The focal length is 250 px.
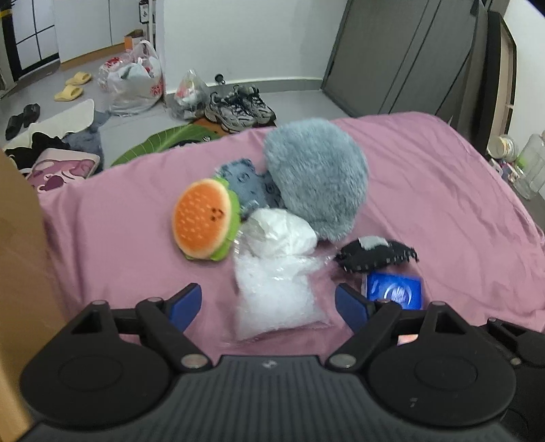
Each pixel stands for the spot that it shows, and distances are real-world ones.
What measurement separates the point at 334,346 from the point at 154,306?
0.409 ft

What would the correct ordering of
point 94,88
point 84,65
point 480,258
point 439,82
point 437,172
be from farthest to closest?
point 84,65 > point 94,88 > point 439,82 > point 437,172 > point 480,258

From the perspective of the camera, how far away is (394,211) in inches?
9.42

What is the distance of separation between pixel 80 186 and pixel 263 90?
1238mm

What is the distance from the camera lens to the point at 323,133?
0.167 m

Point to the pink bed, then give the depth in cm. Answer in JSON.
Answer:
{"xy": [443, 190], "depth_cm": 27.4}

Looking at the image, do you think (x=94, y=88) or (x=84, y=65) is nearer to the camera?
(x=94, y=88)

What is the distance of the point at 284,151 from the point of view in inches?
6.77

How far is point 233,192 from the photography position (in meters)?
0.191

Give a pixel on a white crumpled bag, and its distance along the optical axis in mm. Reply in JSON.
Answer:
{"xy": [283, 231], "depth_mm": 175}

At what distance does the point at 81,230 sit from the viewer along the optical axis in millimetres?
172

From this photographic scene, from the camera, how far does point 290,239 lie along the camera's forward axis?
0.576 feet

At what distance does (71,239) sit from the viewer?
168mm

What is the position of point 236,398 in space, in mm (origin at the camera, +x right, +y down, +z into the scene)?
(-7, 38, 47)

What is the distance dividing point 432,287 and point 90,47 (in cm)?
245.0

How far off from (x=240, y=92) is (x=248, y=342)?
1050 mm

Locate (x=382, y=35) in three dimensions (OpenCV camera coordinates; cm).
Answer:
(53.7, -90.4, 84.4)

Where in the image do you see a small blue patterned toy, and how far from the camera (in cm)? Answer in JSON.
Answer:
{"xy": [249, 184], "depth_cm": 20.9}

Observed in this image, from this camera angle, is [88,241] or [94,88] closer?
[88,241]

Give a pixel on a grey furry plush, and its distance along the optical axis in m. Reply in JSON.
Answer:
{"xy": [317, 177], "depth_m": 0.167}

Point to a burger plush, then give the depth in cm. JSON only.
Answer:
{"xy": [204, 221], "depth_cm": 17.1}

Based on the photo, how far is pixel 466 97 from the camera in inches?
15.08
